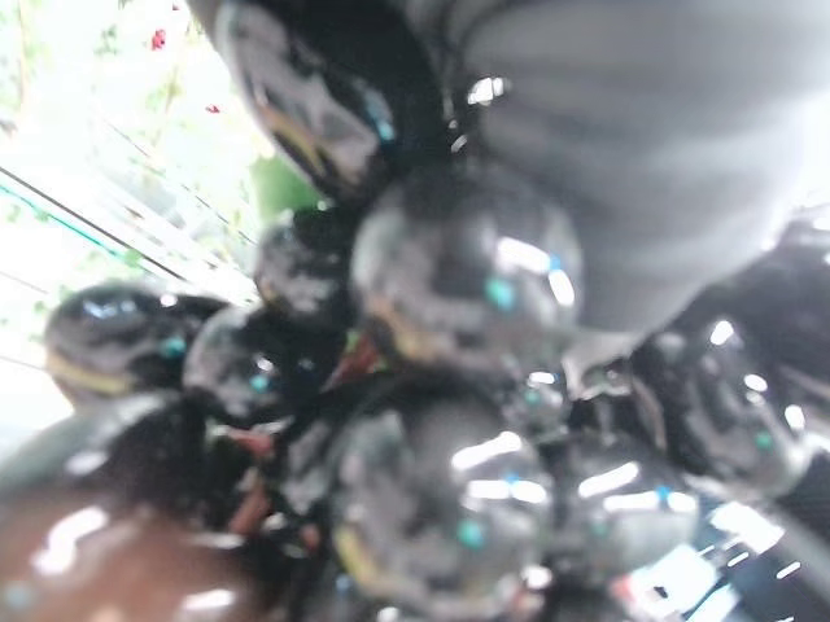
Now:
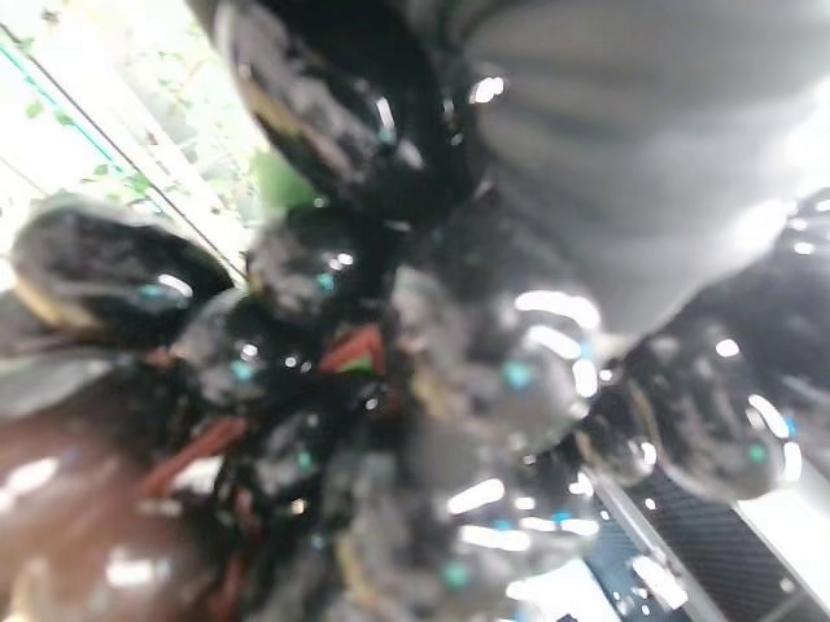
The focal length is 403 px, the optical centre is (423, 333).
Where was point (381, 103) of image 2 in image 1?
moved
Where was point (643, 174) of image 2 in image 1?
moved
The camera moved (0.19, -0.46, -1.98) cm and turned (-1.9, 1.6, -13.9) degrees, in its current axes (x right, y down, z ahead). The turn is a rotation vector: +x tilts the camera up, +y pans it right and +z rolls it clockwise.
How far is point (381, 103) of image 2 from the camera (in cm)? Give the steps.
Match in image 1: it moved, so can't triangulate
Depth by eye ≈ 5.7 cm
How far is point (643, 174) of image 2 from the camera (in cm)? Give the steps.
Match in image 1: it moved, so can't triangulate
Depth by eye ≈ 5.2 cm
